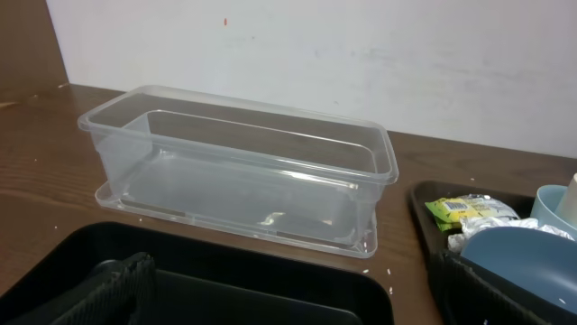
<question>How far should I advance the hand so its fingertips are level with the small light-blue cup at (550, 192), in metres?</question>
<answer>Looks like 0.250 metres.</answer>
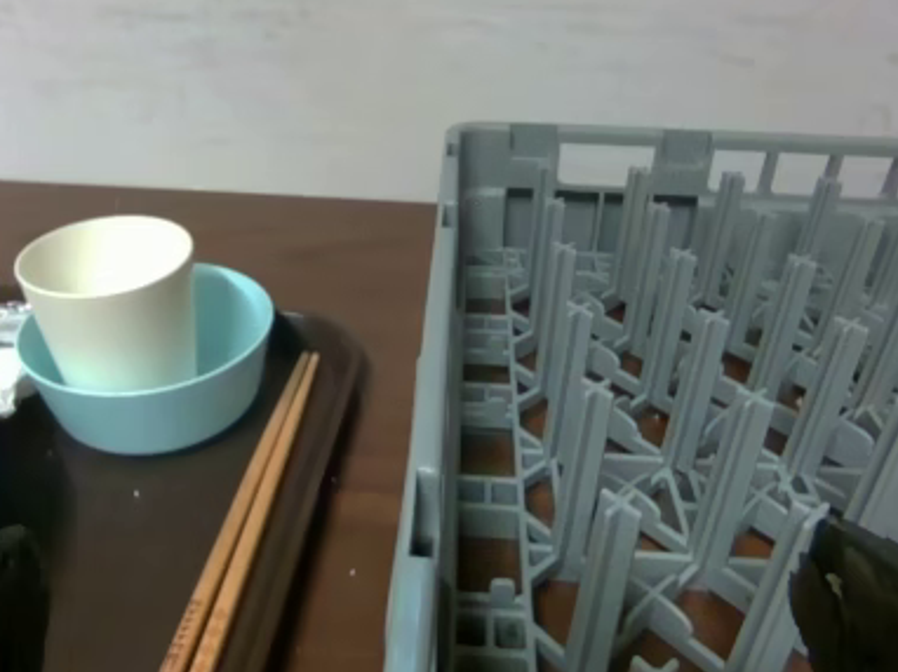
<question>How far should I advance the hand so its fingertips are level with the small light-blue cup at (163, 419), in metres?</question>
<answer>Looks like 0.214 metres.</answer>
